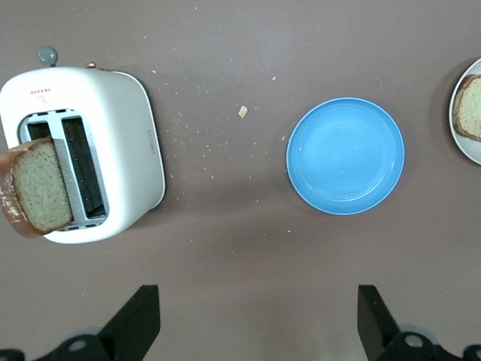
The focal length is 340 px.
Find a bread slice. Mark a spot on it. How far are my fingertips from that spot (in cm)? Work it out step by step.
Where the fingertips would meet: pixel (259, 292), depth: about 16.4 cm
Bread slice: pixel (36, 203), depth: about 37.0 cm
Forward = object depth - fingertip depth = 37.0 - 16.4 = 20.6 cm
Right of the fingertips: about -26.1 cm
Down from the fingertips: about -1.9 cm
Straight-line distance = sqrt(forward^2 + right^2 + down^2) = sqrt(20.6^2 + (-26.1)^2 + (-1.9)^2) = 33.3 cm
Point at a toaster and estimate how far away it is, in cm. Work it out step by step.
Position in the image: (96, 113)
Edge pixels: (64, 67), (106, 237)
Apparent size = sqrt((106 - 64)^2 + (237 - 67)^2) = 175 px
Physical size: about 21.5 cm
Distance from the camera = focal length * physical size / apparent size = 340 * 21.5 / 175 = 41.8 cm
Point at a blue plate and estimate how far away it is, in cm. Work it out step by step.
Position in the image: (344, 152)
Edge pixels: (286, 156), (404, 156)
Apparent size = 404 - 286 = 118 px
Physical size: about 19.9 cm
Distance from the camera = focal length * physical size / apparent size = 340 * 19.9 / 118 = 57.3 cm
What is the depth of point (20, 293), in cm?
61.2
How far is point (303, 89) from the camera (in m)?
0.561
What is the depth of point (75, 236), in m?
0.426
